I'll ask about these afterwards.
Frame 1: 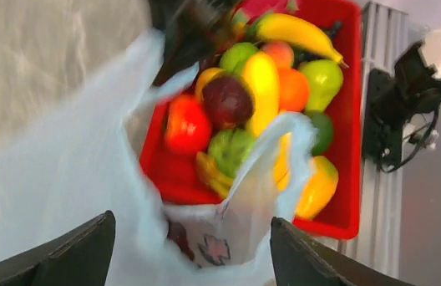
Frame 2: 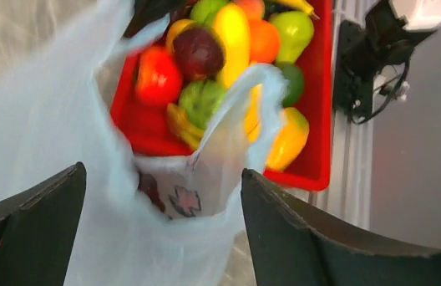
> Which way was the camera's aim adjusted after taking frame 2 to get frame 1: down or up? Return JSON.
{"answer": "up"}
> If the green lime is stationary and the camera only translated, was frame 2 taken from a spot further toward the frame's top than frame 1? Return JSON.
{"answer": "no"}
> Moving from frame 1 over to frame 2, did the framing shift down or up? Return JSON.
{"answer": "down"}
